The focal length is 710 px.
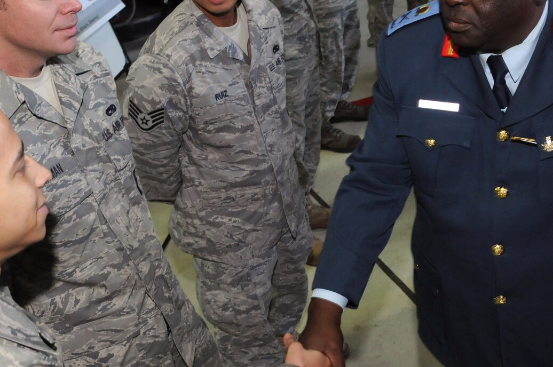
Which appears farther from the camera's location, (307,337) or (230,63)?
(230,63)

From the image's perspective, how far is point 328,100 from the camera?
428 centimetres

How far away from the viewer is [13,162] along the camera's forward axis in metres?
1.18

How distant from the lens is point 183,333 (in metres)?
2.07

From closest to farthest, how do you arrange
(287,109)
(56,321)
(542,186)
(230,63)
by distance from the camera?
(542,186), (56,321), (230,63), (287,109)

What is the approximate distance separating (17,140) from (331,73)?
3.17 m

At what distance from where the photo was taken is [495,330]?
5.24ft

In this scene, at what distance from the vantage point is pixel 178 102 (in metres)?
2.17

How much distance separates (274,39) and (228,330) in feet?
3.25

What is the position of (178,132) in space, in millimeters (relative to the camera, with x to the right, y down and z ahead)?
(-300, -161, 2220)

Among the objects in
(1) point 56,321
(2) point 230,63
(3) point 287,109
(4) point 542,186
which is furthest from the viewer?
(3) point 287,109

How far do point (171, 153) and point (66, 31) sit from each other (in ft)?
2.02

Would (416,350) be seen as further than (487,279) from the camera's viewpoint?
Yes

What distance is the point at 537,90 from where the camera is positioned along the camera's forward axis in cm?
145

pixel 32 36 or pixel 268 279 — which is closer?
pixel 32 36

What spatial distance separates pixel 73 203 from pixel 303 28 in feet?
7.09

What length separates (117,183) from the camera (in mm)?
1900

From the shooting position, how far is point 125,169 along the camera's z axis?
194cm

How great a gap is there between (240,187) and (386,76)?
0.81 meters

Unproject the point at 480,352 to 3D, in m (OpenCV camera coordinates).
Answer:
(0.47, 0.39, 1.65)

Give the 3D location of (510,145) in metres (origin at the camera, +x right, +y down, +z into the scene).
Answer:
(0.50, -0.08, 1.47)

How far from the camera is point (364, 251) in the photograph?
65.8 inches

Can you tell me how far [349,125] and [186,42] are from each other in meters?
2.34
